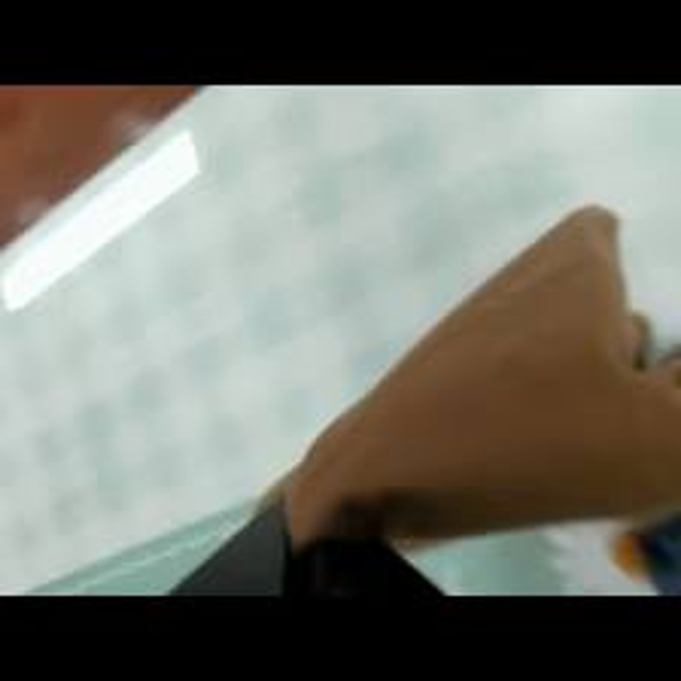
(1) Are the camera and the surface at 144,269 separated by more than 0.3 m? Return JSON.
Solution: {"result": true}
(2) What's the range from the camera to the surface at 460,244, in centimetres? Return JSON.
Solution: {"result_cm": 53.0}
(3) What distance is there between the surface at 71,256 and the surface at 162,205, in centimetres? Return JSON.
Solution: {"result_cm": 13.5}
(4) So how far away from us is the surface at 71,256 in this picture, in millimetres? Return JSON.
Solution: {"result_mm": 745}
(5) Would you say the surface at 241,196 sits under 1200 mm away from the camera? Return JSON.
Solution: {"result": true}
